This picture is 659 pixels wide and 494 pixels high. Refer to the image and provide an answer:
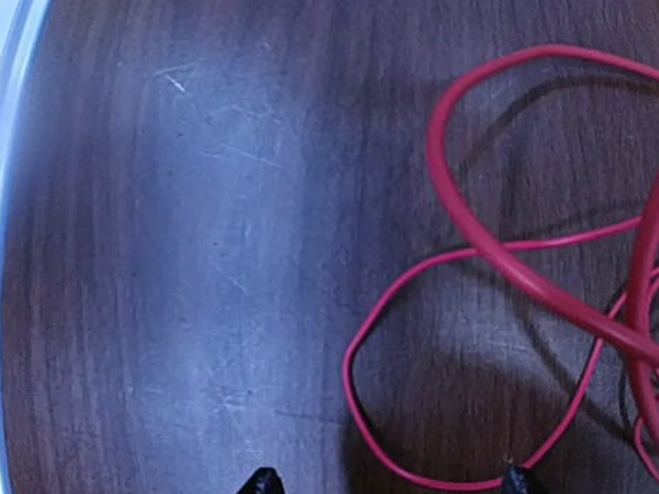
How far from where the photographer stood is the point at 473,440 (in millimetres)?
113

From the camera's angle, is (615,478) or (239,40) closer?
(615,478)

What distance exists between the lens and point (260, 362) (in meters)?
0.13

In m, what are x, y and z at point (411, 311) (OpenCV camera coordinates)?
(0.021, 0.016, 0.121)

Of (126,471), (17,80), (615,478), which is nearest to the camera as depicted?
(615,478)

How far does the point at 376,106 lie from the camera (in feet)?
0.43

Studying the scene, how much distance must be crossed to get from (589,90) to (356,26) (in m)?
0.07

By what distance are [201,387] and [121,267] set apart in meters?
0.04

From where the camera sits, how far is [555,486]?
0.352 feet

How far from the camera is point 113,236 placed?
0.459 ft

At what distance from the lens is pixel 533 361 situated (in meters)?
0.11

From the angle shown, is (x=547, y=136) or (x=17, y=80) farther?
(x=17, y=80)

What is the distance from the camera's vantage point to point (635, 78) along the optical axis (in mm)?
117

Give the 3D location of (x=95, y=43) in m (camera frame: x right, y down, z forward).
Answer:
(-0.087, -0.073, 0.154)

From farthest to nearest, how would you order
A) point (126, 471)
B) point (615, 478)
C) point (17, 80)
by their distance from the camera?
point (17, 80), point (126, 471), point (615, 478)

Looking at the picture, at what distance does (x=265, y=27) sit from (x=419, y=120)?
0.189 feet

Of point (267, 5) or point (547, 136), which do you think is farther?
point (267, 5)

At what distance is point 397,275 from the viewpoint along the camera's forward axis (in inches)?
4.83

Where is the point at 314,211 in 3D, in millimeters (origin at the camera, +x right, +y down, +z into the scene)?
(-4, -9, 129)

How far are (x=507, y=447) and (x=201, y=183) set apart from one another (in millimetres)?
110

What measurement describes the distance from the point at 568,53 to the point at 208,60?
0.11 meters

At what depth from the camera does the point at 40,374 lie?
0.14 m

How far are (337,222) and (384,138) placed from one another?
2.6 centimetres
